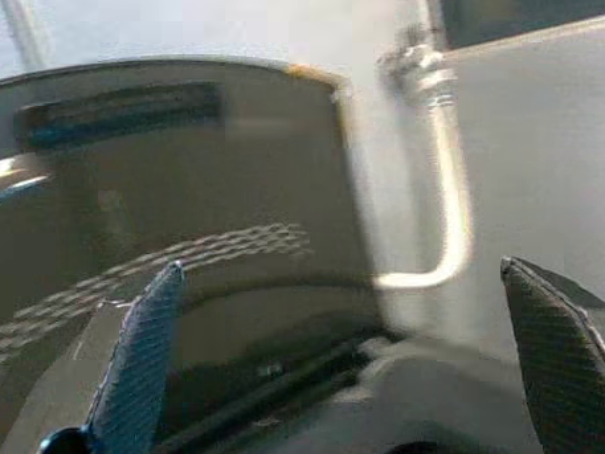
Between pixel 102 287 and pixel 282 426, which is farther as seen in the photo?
pixel 282 426

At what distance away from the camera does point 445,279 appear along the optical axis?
23.77 inches

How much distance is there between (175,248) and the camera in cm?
40.9

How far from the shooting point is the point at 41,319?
346 millimetres

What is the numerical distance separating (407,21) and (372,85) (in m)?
0.113

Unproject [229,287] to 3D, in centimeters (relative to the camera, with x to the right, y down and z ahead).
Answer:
(-6.1, 5.0, 44.1)

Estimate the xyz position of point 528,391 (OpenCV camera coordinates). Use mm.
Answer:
(41, 30, 100)

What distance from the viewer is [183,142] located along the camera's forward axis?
1.345 ft

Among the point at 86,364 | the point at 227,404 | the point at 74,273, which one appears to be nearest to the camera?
the point at 86,364

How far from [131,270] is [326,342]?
20.1cm

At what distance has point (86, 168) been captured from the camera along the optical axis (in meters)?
0.364

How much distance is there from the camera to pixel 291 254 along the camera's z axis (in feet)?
1.570

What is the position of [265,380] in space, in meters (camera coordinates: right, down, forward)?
(-0.032, 0.132, 0.461)

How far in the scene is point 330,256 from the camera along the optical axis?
0.504 metres

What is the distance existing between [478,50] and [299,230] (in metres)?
0.474

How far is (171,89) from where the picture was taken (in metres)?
0.401

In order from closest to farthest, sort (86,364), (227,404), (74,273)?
(86,364) < (74,273) < (227,404)

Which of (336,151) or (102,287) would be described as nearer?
(102,287)

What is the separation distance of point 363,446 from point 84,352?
1.485 feet

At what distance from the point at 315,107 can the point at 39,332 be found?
0.977 ft

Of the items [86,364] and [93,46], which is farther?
[93,46]

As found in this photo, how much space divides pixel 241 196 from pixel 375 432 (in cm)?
24.3

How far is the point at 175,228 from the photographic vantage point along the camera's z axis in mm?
408
